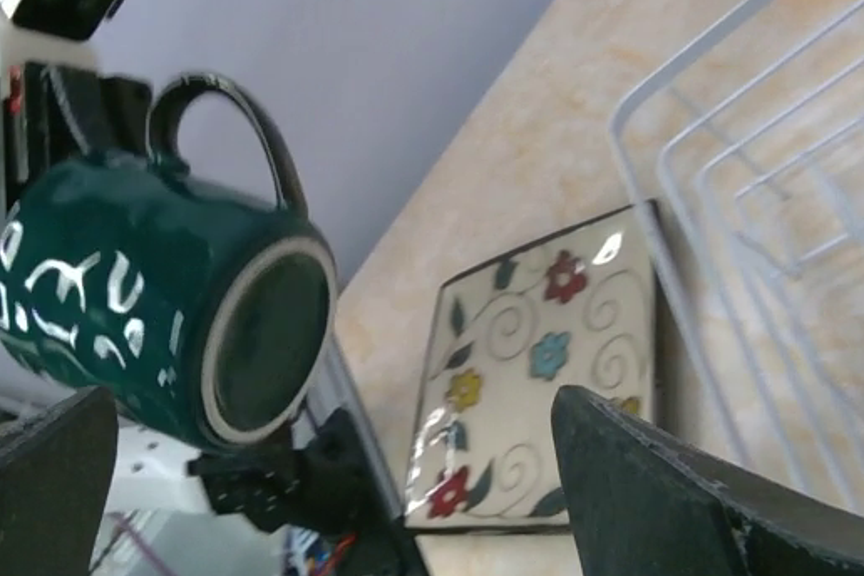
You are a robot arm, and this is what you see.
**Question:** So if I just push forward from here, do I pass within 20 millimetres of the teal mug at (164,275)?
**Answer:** No.

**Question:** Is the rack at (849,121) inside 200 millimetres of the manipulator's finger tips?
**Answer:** No.

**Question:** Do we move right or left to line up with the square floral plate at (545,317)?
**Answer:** Right.

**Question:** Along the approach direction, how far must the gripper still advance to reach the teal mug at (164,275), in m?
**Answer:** 0.057 metres.

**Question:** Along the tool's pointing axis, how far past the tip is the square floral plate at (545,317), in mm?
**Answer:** 243 millimetres.

